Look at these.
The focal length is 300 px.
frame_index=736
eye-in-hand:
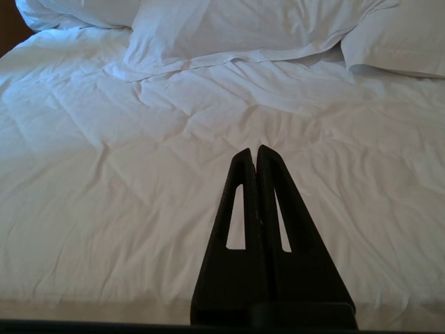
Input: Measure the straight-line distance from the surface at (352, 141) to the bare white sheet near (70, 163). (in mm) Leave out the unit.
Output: 563
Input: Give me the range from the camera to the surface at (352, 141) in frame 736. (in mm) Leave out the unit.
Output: 602
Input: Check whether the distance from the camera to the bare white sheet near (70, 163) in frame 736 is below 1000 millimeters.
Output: yes
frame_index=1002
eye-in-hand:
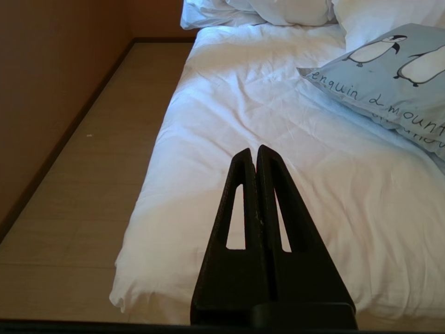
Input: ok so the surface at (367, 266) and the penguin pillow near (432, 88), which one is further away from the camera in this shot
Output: penguin pillow near (432, 88)
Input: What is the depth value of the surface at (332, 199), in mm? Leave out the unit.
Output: 493
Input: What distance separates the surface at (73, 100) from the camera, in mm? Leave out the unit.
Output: 1651
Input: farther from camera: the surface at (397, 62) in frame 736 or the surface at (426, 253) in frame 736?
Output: surface at (397, 62) in frame 736
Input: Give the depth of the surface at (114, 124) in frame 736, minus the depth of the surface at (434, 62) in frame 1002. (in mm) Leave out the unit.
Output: 138
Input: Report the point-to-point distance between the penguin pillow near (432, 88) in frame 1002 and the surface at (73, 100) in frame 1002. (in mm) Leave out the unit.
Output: 1660
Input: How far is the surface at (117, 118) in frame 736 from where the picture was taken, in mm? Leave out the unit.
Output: 697
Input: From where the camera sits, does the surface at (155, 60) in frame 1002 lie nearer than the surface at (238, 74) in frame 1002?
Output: no
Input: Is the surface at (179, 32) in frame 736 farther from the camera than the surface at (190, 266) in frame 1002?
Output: yes
